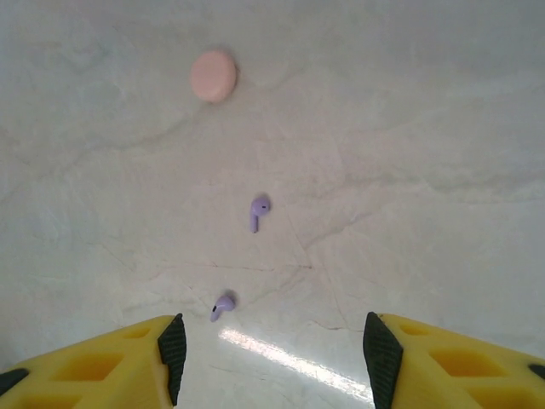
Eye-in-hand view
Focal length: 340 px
What is the remaining forward travel for the fingers to reach the round pink disc at pixel column 213, row 75?
A. 270 millimeters
B. 386 millimeters
-> A.
Is the pointing axis of your fingers within 33 millimeters of the round pink disc at pixel column 213, row 75?
A. No
B. Yes
-> A.
